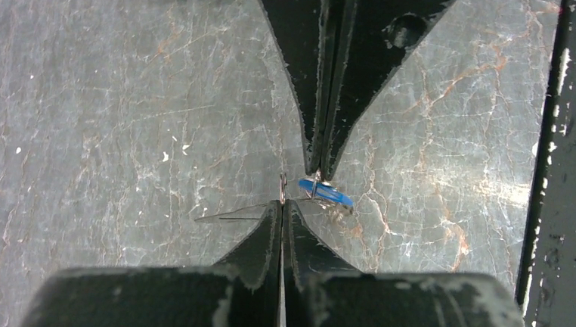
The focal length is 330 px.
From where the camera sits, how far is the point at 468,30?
12.64 inches

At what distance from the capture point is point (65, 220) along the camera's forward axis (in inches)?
14.33

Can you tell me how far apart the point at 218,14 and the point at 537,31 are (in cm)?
32.9

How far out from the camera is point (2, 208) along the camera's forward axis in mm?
384

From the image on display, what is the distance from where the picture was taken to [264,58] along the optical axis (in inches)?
14.12

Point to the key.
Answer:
(326,194)

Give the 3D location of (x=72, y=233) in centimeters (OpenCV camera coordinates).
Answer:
(-24.0, 7.8, 35.9)

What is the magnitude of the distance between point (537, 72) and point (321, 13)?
0.322m

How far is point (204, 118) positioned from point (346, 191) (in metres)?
0.172

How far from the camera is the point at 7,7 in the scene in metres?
0.456

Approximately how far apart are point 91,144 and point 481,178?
16.24 inches

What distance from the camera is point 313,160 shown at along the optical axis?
12.3 centimetres

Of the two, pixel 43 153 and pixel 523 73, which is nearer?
pixel 523 73

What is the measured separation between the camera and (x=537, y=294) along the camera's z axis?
26.3cm

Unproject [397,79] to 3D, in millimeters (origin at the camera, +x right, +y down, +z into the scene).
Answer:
(108, -83, 324)

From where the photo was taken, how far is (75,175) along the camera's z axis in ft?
1.227

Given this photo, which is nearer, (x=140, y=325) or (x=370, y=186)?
(x=140, y=325)

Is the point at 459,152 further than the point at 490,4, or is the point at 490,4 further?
the point at 490,4
